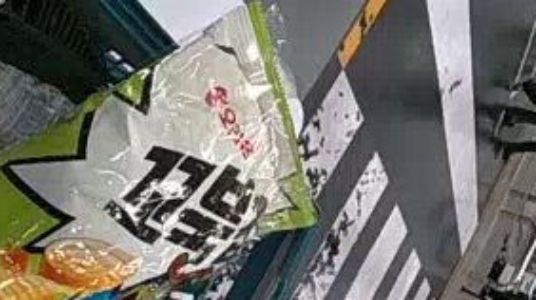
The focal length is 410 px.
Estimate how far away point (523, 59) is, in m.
4.79
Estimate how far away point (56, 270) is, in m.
0.18
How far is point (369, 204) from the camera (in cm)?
272.1
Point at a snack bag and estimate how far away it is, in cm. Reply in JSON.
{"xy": [126, 202], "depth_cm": 17.7}
